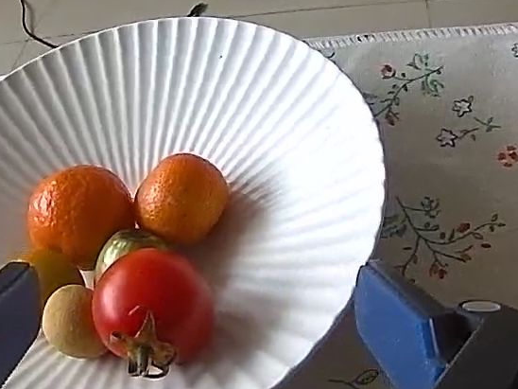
Operator: need width of the red tomato
(in centimetres)
Robot: 3.7 centimetres
Operator: What distance separates the white ribbed bowl @ (242,97) from the red tomato @ (153,306)? (in centimetres)
Robot: 11.6 centimetres
Operator: Work out how far the red tomato is from the camera's viewpoint. (in centimetres)
Robot: 20.5 centimetres
